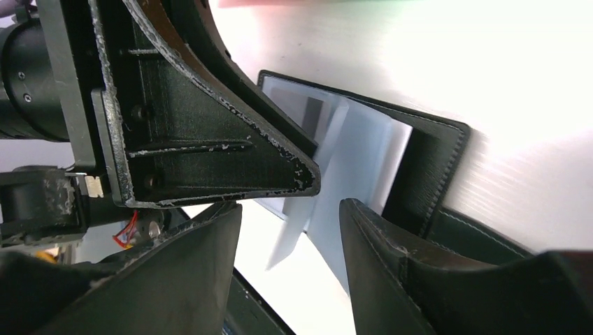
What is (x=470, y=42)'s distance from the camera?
0.476ft

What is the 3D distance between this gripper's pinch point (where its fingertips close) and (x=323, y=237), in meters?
0.058

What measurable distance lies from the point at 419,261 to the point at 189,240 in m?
0.063

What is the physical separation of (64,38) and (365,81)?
0.149 m

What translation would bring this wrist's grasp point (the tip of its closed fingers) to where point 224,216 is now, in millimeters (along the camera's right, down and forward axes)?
(-25, 1, -31)

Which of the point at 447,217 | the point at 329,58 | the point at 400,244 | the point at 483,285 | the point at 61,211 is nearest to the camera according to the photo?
the point at 483,285

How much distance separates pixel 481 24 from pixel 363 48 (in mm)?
62

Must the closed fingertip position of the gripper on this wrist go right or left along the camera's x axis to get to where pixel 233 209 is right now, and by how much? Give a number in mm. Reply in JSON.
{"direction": "left", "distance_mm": 25}

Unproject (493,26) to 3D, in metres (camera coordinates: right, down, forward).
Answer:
(0.093, -0.065, 0.138)

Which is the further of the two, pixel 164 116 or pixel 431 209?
pixel 431 209

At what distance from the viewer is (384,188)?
15.3 cm

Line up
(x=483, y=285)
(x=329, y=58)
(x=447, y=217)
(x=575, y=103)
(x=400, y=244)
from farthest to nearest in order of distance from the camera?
(x=329, y=58), (x=447, y=217), (x=575, y=103), (x=400, y=244), (x=483, y=285)

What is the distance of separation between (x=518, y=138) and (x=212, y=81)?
5.43 inches

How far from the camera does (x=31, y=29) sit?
132 millimetres

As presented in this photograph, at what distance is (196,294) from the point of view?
0.086 m

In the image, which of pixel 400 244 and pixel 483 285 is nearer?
pixel 483 285

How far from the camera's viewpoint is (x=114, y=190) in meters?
0.126

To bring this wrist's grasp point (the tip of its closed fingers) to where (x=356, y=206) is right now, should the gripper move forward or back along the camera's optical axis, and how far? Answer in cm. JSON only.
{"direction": "back", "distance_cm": 2.2}

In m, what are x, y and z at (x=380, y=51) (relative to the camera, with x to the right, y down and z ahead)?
(0.051, -0.067, 0.176)

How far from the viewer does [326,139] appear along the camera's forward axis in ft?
0.611

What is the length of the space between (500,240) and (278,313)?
181 mm

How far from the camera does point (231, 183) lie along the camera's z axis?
13.4 cm

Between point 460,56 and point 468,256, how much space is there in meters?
0.100

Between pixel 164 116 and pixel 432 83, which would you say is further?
pixel 432 83

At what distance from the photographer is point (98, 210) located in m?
0.376

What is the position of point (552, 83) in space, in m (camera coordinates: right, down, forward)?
(0.109, -0.035, 0.126)

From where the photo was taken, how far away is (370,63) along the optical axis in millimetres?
182
